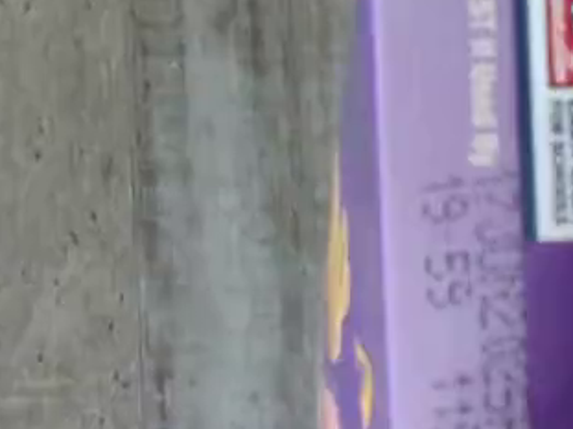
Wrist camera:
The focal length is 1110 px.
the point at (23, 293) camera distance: 384 mm.
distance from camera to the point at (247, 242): 387 mm.
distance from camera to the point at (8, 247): 386 mm.
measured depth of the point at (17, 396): 379 mm.
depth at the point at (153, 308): 383 mm.
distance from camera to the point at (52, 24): 398 mm.
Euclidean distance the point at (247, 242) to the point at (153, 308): 40 mm.
